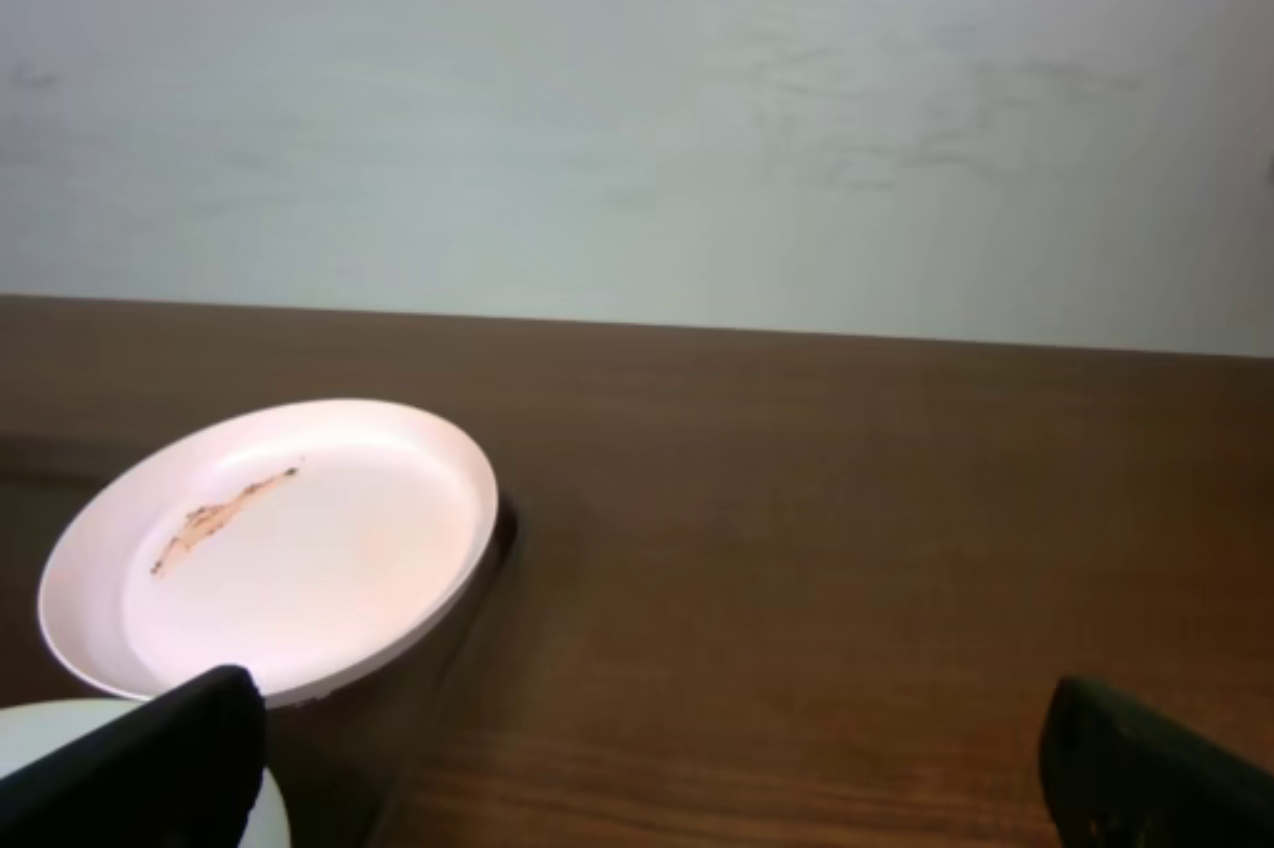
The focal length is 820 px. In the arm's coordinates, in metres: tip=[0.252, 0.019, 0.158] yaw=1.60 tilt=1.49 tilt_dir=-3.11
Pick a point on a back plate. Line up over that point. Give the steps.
Back plate: pixel (284, 556)
Where the gripper would land: below the picture
Offset right in the picture ~ -0.169 m
Offset up in the picture ~ 0.223 m
Picture right, in the arm's axes = (cos(yaw), sin(yaw)) = (cos(1.60), sin(1.60)) = (-0.029, 1.000)
Picture up, in the arm's axes = (-sin(yaw), cos(yaw)) = (-1.000, -0.029)
Move = offset right * picture right + offset up * picture up = -0.169 * (-0.029, 1.000) + 0.223 * (-1.000, -0.029) = (-0.218, -0.175) m
New position = tip + move = (0.252, 0.019) + (-0.218, -0.175) = (0.034, -0.156) m
Distance to move = sqrt((-0.218)**2 + (-0.175)**2) = 0.280 m
Lined up already (within 0.02 m)? 0.280 >= 0.02, so no
